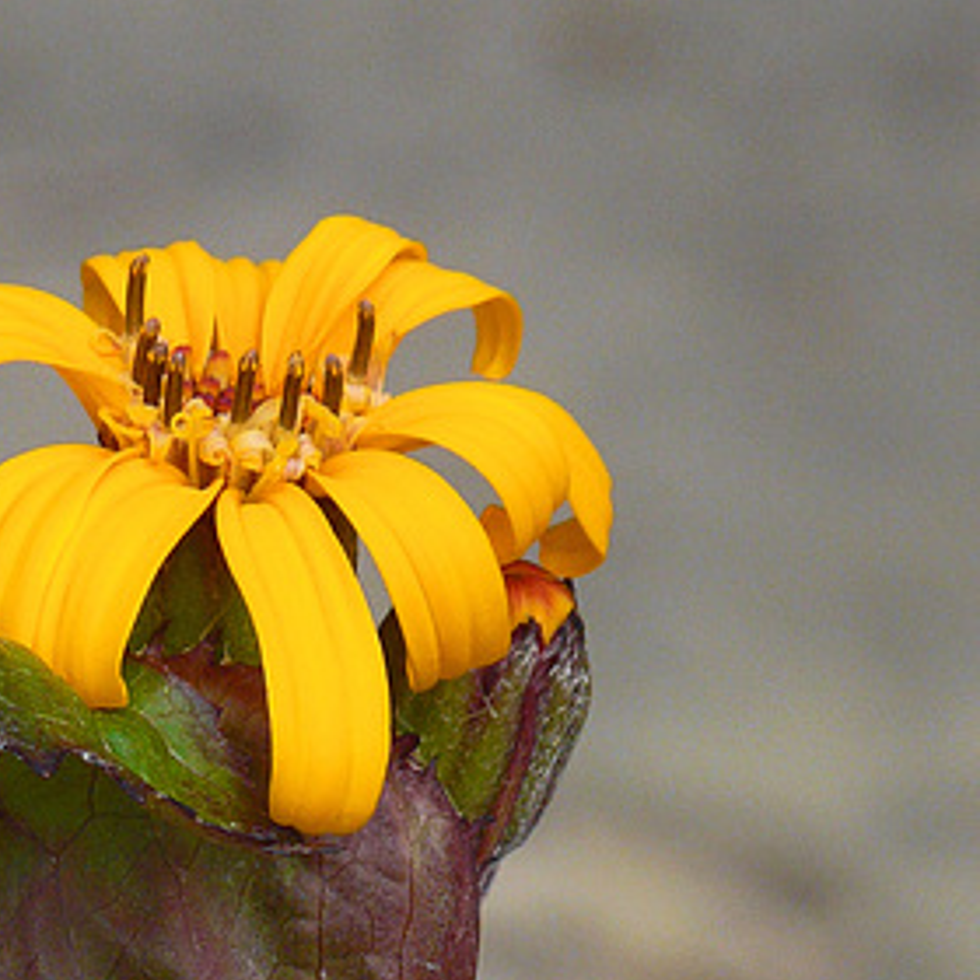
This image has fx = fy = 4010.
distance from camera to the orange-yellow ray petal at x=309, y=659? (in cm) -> 29.1 cm
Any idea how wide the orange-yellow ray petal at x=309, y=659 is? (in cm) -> 0.9 cm
